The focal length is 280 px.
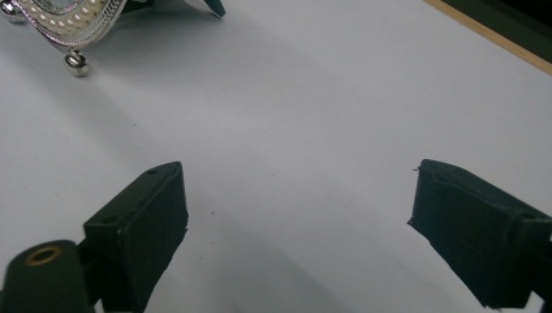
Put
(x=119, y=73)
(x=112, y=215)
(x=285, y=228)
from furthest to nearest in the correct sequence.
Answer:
(x=119, y=73), (x=285, y=228), (x=112, y=215)

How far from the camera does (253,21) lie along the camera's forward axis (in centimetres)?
23.1

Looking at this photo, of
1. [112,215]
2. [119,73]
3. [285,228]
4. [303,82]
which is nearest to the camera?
[112,215]

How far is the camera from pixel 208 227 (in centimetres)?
13.1

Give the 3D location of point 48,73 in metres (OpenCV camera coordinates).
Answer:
(-0.125, -0.046, 0.155)

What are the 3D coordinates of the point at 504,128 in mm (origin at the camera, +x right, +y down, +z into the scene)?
(198, -24, 242)

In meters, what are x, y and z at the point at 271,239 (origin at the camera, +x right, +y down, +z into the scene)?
(-0.002, 0.040, 0.136)

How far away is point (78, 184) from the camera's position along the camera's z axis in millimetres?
127

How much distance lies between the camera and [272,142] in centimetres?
16.8

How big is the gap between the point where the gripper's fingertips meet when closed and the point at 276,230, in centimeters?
4.1

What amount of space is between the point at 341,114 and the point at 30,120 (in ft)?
0.58

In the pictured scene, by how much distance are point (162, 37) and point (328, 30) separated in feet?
0.46

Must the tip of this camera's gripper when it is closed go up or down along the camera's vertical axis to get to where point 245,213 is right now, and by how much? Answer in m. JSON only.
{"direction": "down", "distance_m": 0.021}

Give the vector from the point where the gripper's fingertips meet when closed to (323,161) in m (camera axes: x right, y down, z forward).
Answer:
(0.020, -0.004, 0.058)

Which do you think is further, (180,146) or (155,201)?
(180,146)

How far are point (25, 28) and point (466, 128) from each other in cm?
31.4

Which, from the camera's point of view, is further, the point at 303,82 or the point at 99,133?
the point at 303,82

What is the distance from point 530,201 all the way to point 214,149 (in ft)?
0.73

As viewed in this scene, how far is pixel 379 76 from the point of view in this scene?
0.23 meters

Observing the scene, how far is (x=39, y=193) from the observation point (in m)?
0.12

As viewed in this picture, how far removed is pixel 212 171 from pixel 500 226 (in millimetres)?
118

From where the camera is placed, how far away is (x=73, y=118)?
0.473ft

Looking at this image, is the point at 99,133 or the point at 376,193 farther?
the point at 376,193

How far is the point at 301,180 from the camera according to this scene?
159mm

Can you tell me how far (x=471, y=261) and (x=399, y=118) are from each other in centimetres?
15.5

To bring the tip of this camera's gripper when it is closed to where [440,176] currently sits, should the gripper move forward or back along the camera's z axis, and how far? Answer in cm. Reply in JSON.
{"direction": "back", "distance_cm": 3.0}

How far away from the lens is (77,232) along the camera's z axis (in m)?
0.12
